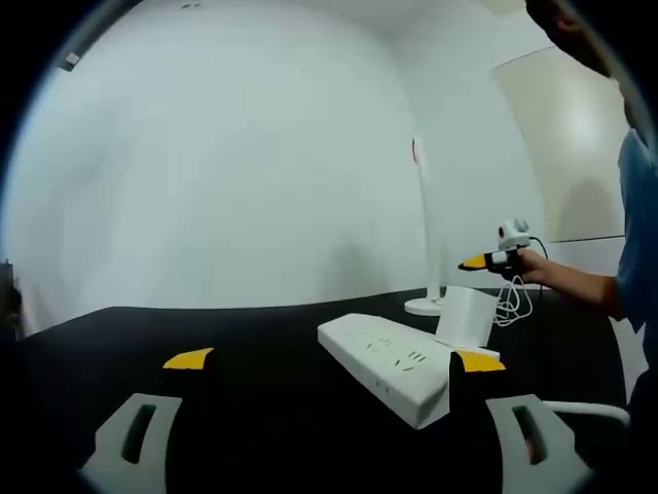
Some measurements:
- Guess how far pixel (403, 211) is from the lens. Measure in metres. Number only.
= 0.820
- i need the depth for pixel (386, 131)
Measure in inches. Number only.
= 32.1
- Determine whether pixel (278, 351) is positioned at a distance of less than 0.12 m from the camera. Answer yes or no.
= No.
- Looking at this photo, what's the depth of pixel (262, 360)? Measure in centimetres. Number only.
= 21.8
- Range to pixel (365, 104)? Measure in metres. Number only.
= 0.778
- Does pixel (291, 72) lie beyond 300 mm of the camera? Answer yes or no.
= Yes.
